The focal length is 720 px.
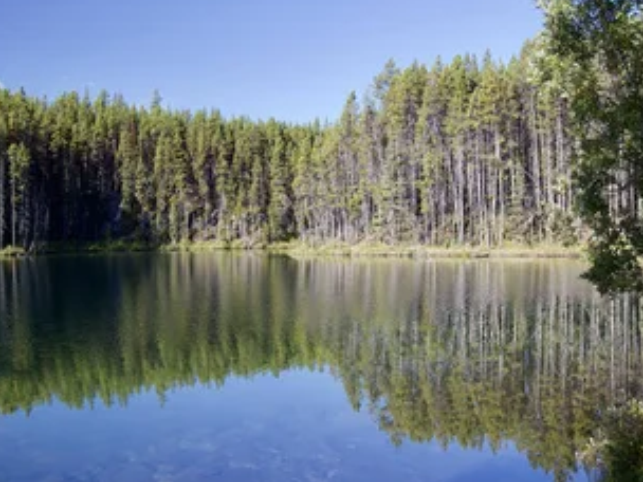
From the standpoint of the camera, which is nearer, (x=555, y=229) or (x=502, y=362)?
(x=502, y=362)

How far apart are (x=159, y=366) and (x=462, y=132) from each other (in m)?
60.3

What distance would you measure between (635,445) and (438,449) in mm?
4336

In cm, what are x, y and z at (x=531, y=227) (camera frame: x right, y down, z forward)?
(2104, -136, 7380)

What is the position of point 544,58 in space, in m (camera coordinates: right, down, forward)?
(3.51, -2.89, 11.64)

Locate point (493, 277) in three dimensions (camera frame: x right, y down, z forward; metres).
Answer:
(10.95, 2.38, 46.78)

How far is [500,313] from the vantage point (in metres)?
30.0

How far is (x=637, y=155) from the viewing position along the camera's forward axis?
10.9 m

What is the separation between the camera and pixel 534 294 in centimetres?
3659

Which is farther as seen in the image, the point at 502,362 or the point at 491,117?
the point at 491,117

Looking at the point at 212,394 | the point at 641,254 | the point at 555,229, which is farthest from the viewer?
the point at 555,229

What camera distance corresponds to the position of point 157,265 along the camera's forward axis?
67575 millimetres

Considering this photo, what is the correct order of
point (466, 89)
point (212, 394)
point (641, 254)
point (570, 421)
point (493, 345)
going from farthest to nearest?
point (466, 89) > point (493, 345) > point (212, 394) > point (570, 421) > point (641, 254)

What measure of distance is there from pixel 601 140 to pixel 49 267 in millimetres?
58791

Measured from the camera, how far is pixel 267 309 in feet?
111

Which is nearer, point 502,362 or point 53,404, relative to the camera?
point 53,404

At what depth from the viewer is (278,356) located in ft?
77.5

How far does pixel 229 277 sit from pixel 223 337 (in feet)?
84.3

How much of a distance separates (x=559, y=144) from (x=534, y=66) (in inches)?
2520

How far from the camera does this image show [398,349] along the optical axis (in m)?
23.4

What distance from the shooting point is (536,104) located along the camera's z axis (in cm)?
7433

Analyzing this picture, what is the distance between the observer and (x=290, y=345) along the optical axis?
25.2m

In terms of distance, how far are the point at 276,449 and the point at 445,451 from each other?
3.25m
